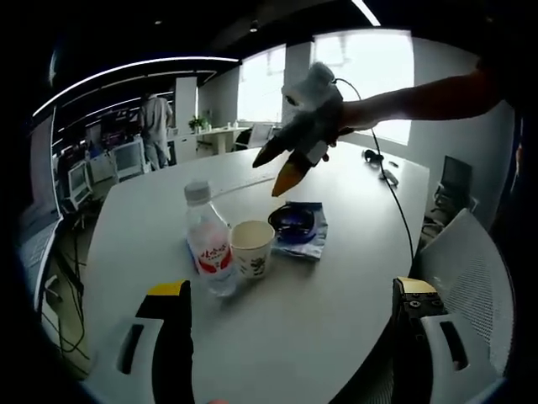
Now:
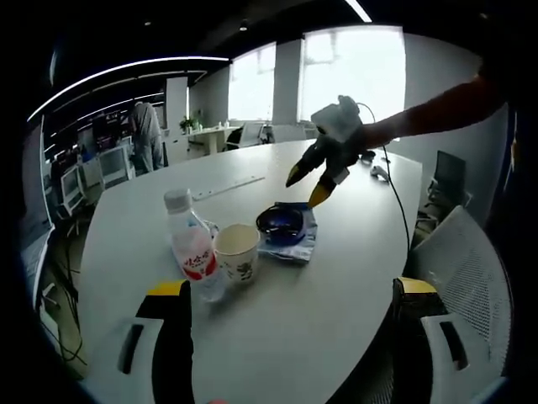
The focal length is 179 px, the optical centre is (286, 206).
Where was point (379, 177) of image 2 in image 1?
[388, 181]
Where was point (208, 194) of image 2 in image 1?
[219, 191]
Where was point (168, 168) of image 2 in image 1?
[177, 166]
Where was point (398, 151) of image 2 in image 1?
[407, 155]
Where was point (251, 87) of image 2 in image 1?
[261, 89]
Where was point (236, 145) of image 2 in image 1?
[245, 145]
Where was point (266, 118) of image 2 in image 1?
[275, 119]
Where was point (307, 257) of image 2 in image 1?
[318, 255]
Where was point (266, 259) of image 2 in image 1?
[277, 256]
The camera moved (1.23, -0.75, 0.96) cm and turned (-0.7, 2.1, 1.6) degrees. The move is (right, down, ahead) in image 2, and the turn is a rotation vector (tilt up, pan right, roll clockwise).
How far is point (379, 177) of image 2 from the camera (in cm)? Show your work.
Match in image 1: (388, 181)
Lens distortion: too large to triangulate
Depth by eye ≈ 79.6 cm
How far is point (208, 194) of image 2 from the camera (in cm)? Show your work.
Match in image 1: (219, 191)
Lens distortion: too large to triangulate
Depth by eye ≈ 56.0 cm
